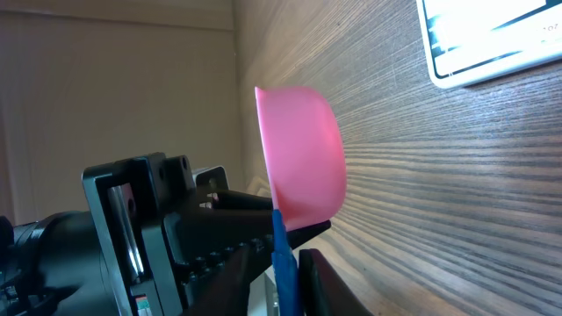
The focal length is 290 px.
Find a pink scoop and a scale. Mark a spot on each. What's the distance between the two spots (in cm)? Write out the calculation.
Pink scoop: at (301, 137), depth ≈ 12.5 cm
Scale: at (490, 38), depth ≈ 14.6 cm
Gap in the image plane ≈ 11.3 cm
Depth gap = 14.6 - 12.5 = 2.1 cm
Total distance = √(gap in the image plane² + depth gap²) = √(11.3² + 2.1²) = 11.5 cm
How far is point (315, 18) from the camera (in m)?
0.363
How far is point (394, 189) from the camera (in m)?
0.249
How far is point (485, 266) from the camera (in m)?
0.176
